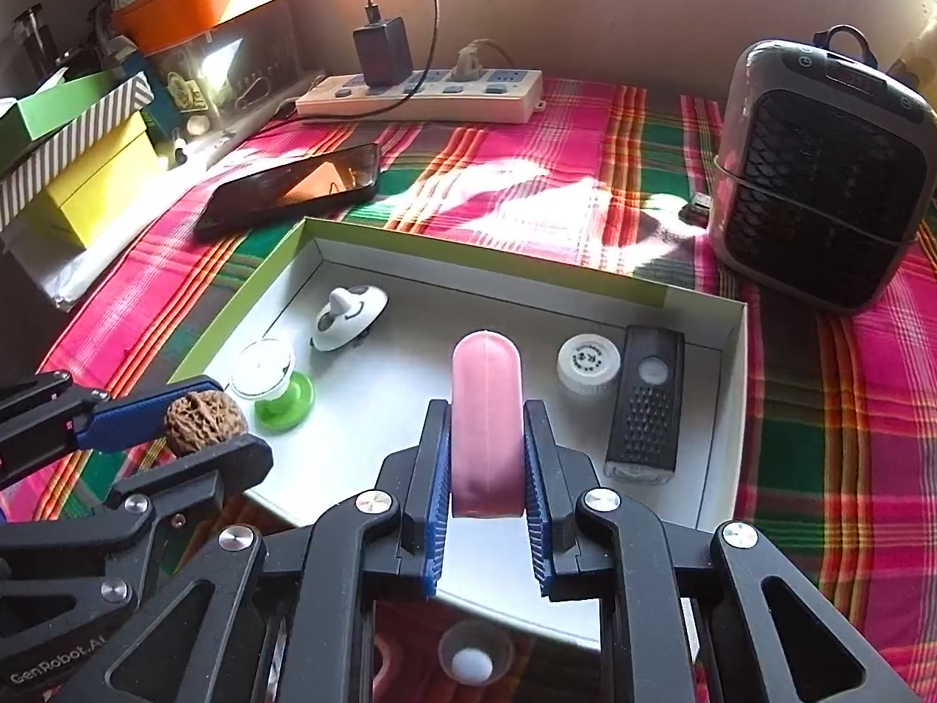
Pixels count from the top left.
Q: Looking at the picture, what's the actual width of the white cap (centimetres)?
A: 2.7 centimetres.
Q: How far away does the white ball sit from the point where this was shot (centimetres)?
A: 10.5 centimetres.
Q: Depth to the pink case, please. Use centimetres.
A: 10.7 centimetres.
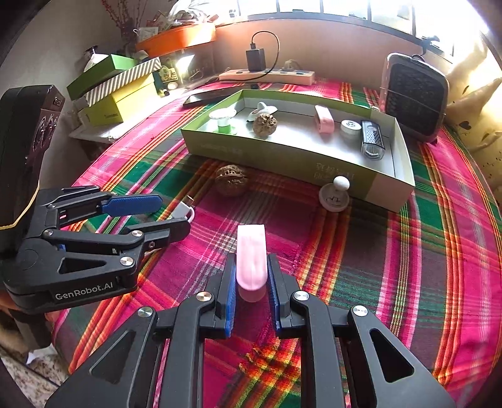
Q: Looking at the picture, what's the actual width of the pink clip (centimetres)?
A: 1.8 centimetres.
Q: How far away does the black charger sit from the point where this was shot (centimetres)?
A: 39.2 centimetres.
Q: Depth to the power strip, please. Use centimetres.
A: 40.2 centimetres.
